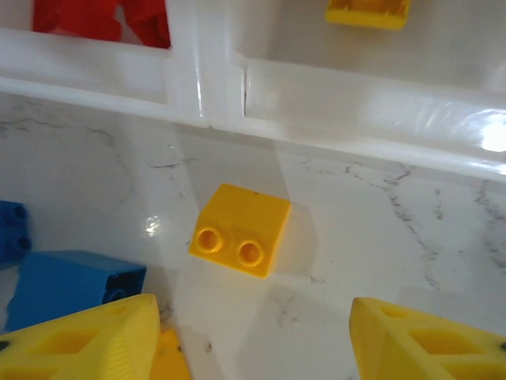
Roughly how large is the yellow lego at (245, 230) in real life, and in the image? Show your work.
True size ≈ 3.2 cm
Opposite edges: (199, 216), (279, 240)
Apparent size = √((279 - 199)² + (240 - 216)²) = 84 px
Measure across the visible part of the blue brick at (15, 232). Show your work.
True size ≈ 3.0 cm
Opposite edges: (15, 203), (15, 264)
Apparent size = 264 - 203 = 61 px
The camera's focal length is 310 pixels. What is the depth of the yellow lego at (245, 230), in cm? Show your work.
Distance from the camera = focal length · true size / apparent size = 310 · 3.2 / 84 = 11.8 cm
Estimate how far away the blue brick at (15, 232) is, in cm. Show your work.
Distance from the camera = focal length · true size / apparent size = 310 · 3.0 / 61 = 15.2 cm
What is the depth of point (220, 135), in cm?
15.4
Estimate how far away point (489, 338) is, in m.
0.07
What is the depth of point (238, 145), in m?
0.15
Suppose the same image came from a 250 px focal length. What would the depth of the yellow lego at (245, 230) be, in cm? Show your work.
Distance from the camera = focal length · true size / apparent size = 250 · 3.2 / 84 = 9.5 cm
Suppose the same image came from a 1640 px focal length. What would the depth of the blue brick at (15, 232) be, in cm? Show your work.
Distance from the camera = focal length · true size / apparent size = 1640 · 3.0 / 61 = 80.7 cm
